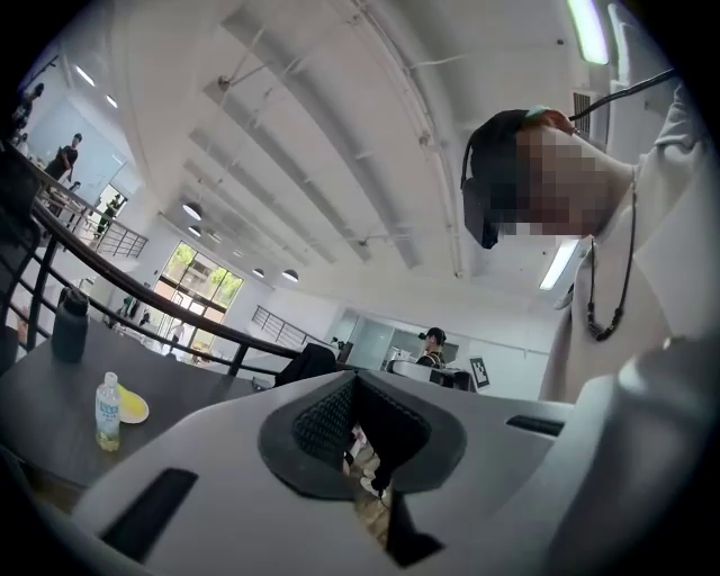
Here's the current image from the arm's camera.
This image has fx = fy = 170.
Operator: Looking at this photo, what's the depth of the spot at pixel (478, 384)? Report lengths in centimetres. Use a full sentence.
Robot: The spot at pixel (478, 384) sits 21.7 centimetres from the camera.
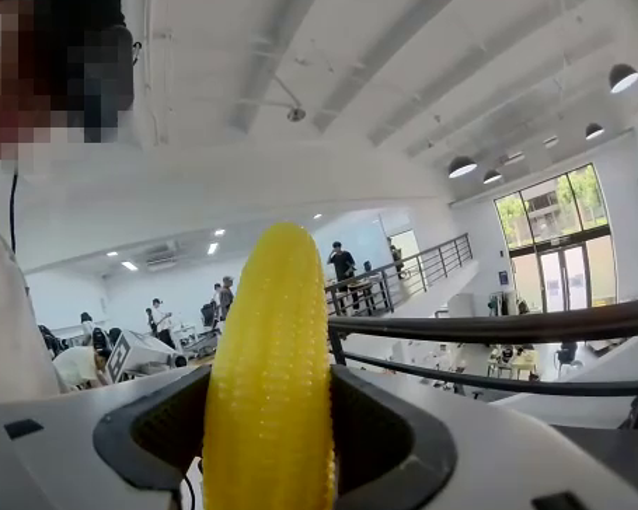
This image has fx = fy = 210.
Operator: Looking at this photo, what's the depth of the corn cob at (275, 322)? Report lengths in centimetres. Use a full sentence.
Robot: The corn cob at (275, 322) sits 8.4 centimetres from the camera.
